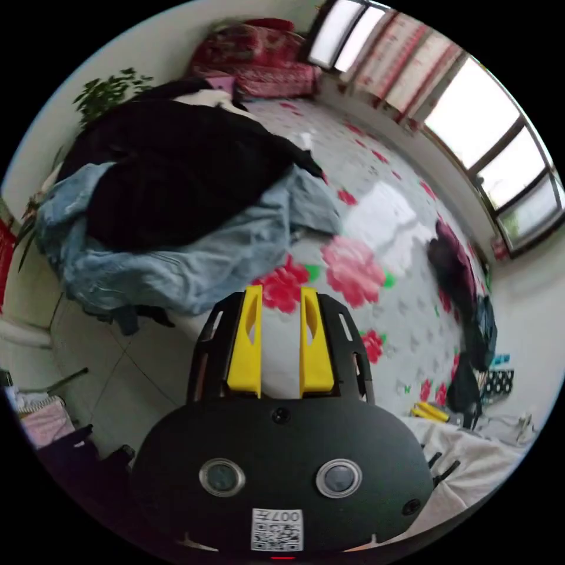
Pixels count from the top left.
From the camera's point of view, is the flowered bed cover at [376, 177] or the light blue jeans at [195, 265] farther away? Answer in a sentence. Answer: Of the light blue jeans at [195, 265] and the flowered bed cover at [376, 177], the one with the larger depth is the flowered bed cover.
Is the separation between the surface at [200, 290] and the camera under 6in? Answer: no
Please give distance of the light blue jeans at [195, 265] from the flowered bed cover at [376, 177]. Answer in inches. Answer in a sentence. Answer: distance from the light blue jeans at [195, 265] to the flowered bed cover at [376, 177] is roughly 32.4in
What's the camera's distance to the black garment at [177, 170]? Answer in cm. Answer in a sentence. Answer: The z-distance from the camera to the black garment at [177, 170] is 17.9cm.
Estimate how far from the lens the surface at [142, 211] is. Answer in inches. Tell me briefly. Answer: The camera is separated from the surface at [142, 211] by 7.1in.
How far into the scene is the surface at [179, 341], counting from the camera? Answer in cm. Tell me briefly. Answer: The surface at [179, 341] sits 89.8cm from the camera.
